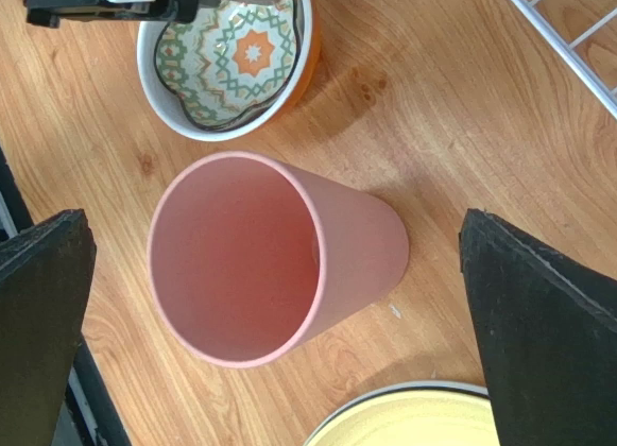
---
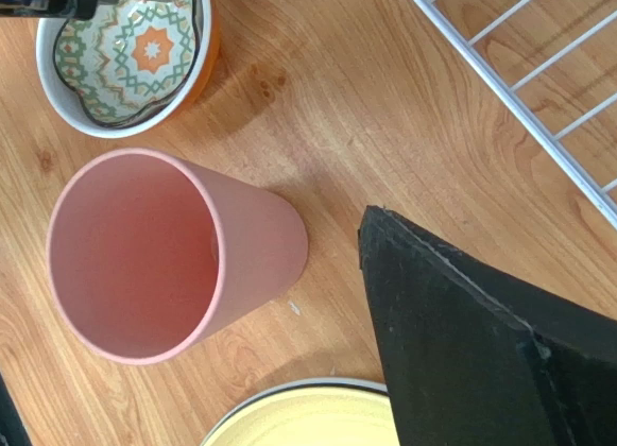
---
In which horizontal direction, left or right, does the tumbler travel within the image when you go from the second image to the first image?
right
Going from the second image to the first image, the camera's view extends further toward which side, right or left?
left
